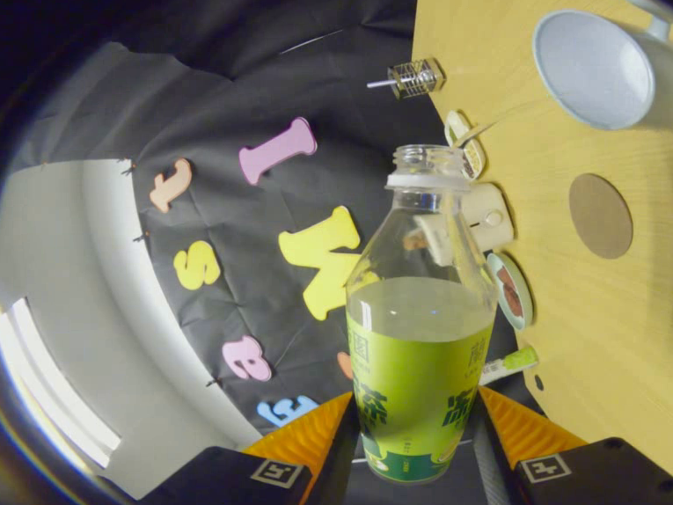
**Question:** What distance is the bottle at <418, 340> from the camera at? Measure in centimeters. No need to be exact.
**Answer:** About 8 centimeters.

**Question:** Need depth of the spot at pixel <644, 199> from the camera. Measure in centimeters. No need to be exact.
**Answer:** About 13 centimeters.

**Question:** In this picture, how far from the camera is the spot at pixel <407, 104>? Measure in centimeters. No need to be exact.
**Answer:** About 74 centimeters.

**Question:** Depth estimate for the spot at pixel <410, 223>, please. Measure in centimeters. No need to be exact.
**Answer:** About 10 centimeters.

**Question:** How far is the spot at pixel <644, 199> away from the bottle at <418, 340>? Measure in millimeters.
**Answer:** About 256 millimeters.

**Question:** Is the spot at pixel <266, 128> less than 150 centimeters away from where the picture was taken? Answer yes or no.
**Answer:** Yes.

